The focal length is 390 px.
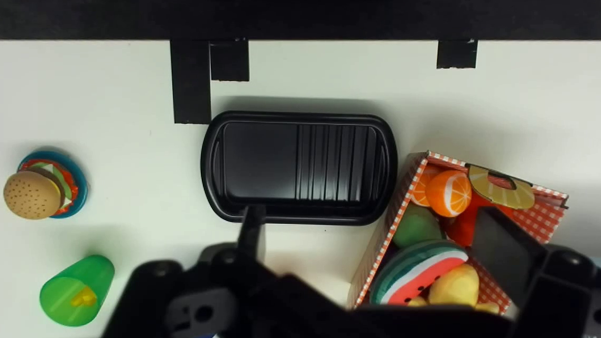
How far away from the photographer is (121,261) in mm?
582

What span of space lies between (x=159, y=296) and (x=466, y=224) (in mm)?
459

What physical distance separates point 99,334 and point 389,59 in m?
0.610

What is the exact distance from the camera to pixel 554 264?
11.1cm

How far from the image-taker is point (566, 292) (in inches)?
3.65

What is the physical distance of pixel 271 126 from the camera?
1.716 feet

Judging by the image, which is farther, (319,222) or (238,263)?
(319,222)

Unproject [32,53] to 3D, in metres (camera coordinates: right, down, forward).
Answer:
(-0.347, -0.150, 0.496)

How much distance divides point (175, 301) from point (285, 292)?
1.16 inches

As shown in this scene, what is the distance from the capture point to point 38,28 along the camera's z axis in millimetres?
1152

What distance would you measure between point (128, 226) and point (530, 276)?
554 millimetres

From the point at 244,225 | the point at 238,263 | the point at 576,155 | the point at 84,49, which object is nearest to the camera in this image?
the point at 238,263

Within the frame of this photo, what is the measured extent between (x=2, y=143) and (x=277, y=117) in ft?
1.263

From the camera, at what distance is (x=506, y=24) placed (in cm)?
119.5

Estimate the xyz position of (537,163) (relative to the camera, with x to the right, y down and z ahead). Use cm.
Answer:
(32.7, -0.8, 54.2)

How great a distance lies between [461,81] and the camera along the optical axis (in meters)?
0.509

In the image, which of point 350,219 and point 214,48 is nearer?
point 214,48

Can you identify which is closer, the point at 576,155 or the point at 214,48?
the point at 214,48

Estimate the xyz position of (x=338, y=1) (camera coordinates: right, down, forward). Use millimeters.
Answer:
(111, -496, 1150)

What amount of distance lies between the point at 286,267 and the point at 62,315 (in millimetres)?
316

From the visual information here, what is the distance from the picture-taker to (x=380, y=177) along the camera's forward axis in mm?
531

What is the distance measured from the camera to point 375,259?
1.588 feet

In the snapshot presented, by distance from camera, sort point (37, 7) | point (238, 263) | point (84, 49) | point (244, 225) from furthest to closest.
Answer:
point (37, 7)
point (84, 49)
point (244, 225)
point (238, 263)
